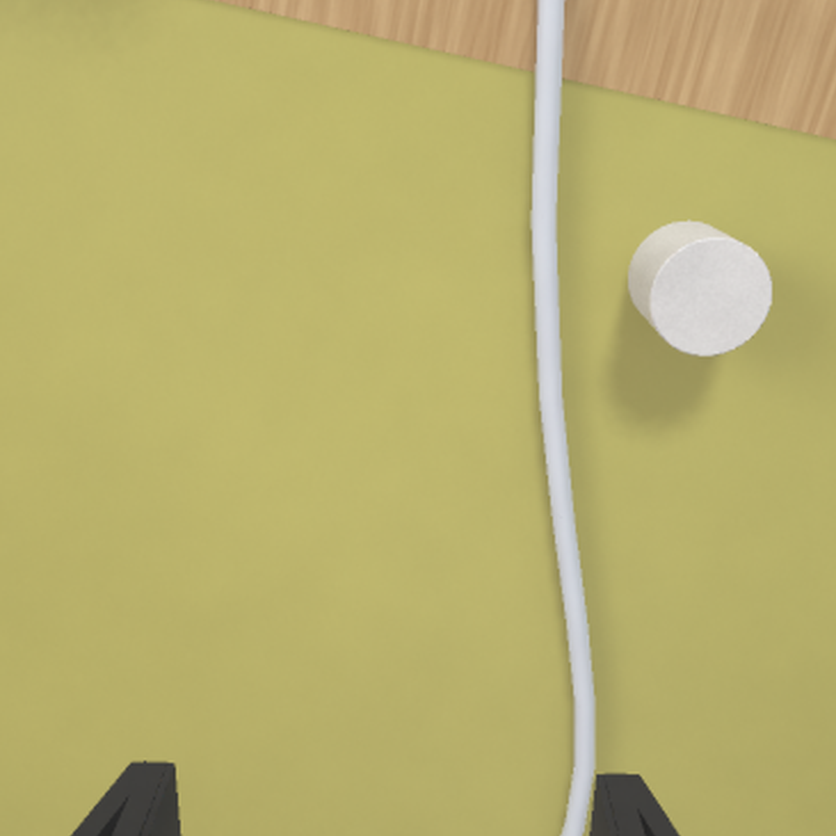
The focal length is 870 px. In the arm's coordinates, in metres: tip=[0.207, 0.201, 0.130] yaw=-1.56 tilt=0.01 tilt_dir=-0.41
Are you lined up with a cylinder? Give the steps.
Cylinder: pixel (700, 288)
Going straight down, the gripper lands at: (407, 401)
Error right in the image: about 0.057 m
Error up in the image: about 0.033 m
Image right, in the arm's axes = (cos(yaw), sin(yaw)) = (cos(-1.56), sin(-1.56)) = (0.011, -1.000)
Image up, in the arm's axes = (-sin(yaw), cos(yaw)) = (1.000, 0.011)
Move = error right * image right + error up * image up = 0.057 * (0.011, -1.000) + 0.033 * (1.000, 0.011) = (0.034, -0.057) m
Target = tip + move = (0.207, 0.201) + (0.034, -0.057) = (0.241, 0.144) m
Length of the move = sqrt(0.034^2 + (-0.057)^2) = 0.066 m
Lined up (within 0.02 m)? 0.066 >= 0.02, so no
